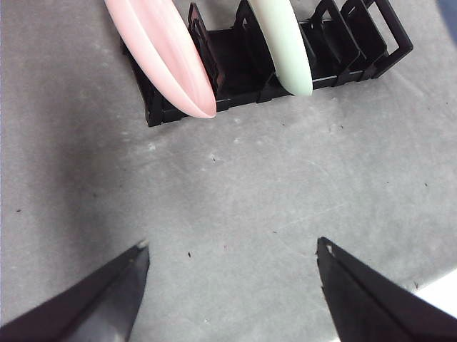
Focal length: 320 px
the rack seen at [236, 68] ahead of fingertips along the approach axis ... 37.6 cm.
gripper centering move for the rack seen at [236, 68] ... Right by 0.3 cm, up by 4.7 cm.
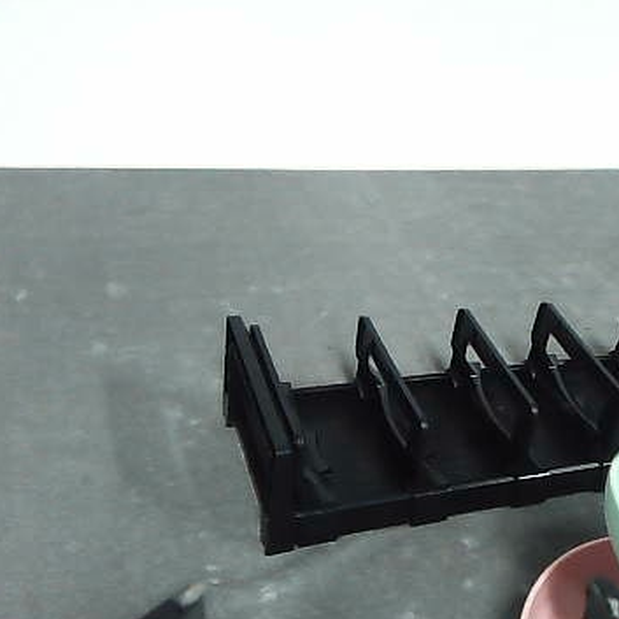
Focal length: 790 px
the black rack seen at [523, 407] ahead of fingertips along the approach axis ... 32.8 cm.
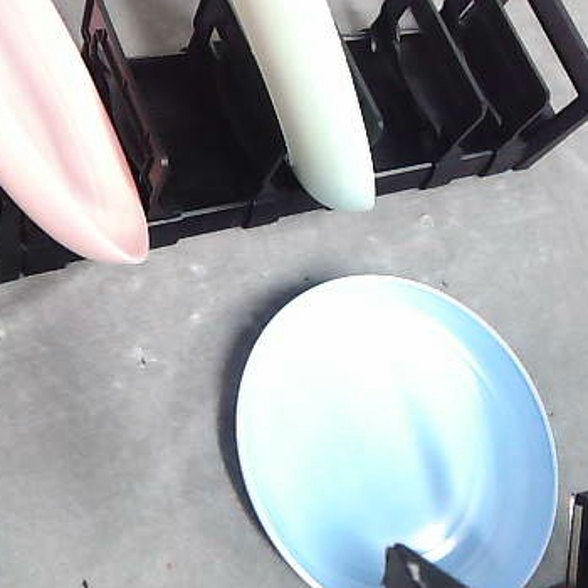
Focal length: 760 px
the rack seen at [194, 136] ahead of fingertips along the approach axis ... 38.0 cm.
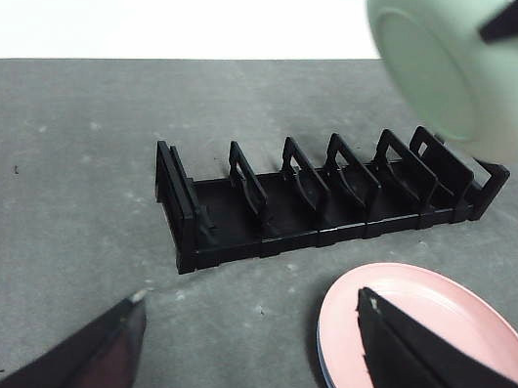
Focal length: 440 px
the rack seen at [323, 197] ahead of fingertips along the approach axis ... 32.6 cm.
